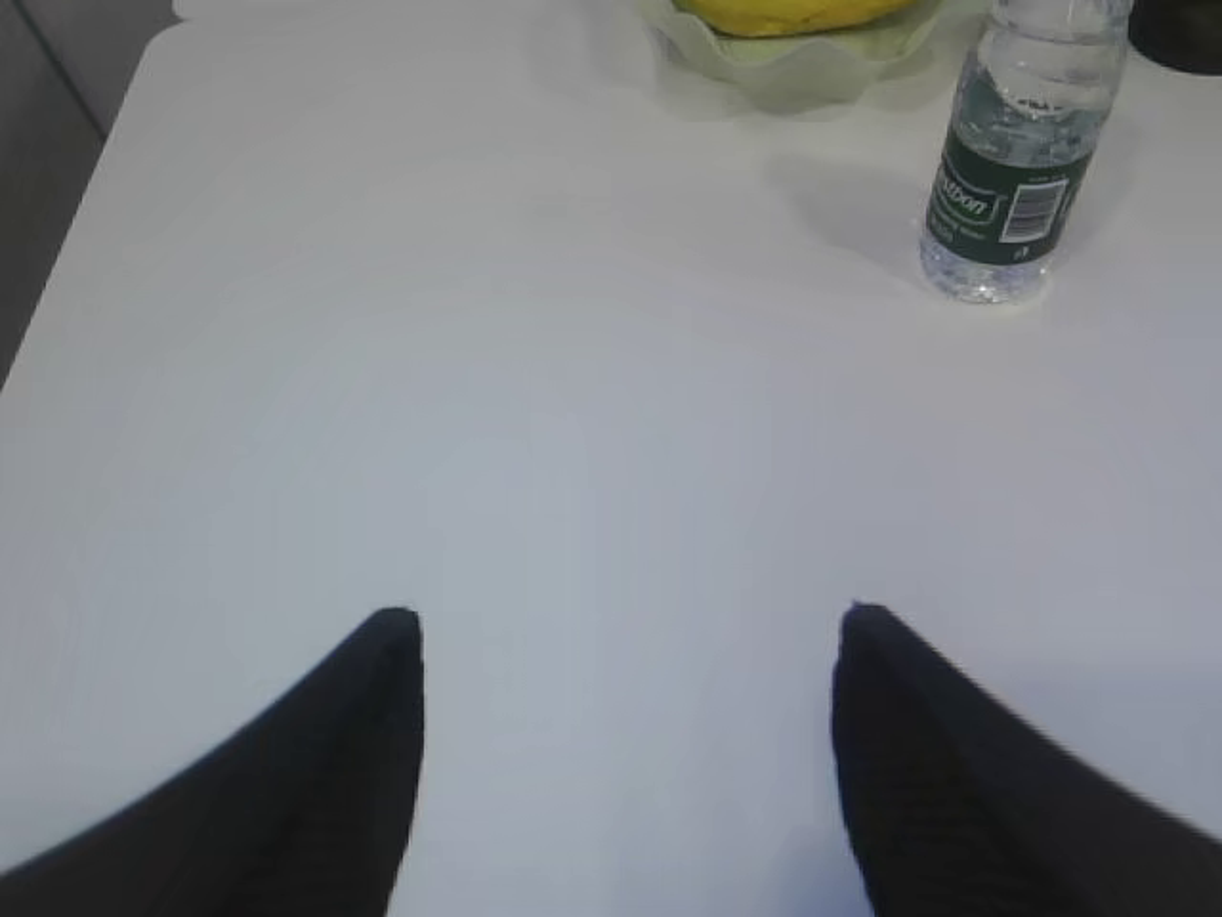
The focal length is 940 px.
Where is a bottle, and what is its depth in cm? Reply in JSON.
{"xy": [1041, 75], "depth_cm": 36.3}
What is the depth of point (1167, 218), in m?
0.471
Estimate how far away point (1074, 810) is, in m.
0.075
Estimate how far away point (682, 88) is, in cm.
56.5
